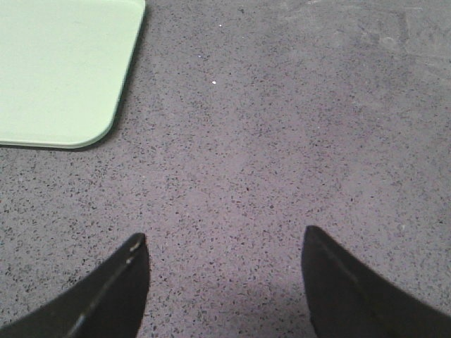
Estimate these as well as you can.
The tray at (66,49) has a depth from the camera of 41 cm.
With respect to the fingers, the tray is located on the left.
Aligning the fingers with the tray, as seen in the wrist camera, takes a vertical move of 5 cm up.
